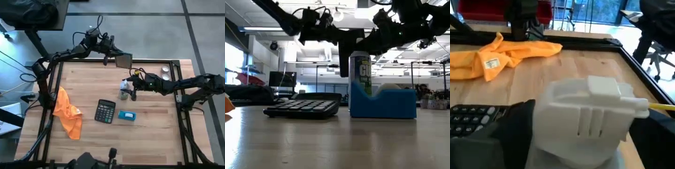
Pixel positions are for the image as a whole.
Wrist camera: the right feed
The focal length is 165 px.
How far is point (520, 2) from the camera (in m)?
0.462
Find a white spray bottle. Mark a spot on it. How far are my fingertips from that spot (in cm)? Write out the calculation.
Where the fingertips would meet: pixel (584, 106), depth ≈ 10.9 cm
White spray bottle: pixel (591, 112), depth ≈ 7.7 cm
Forward = object depth − fingertip depth = 7.7 − 10.9 = -3.2 cm
Right of the fingertips ≈ 0.0 cm
Down from the fingertips ≈ -0.3 cm
Straight-line distance = √(forward² + right² + down²) = √((-3.2)² + 0.0² + (-0.3)²) = 3.2 cm
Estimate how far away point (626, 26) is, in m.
3.774
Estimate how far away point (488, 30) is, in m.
0.616
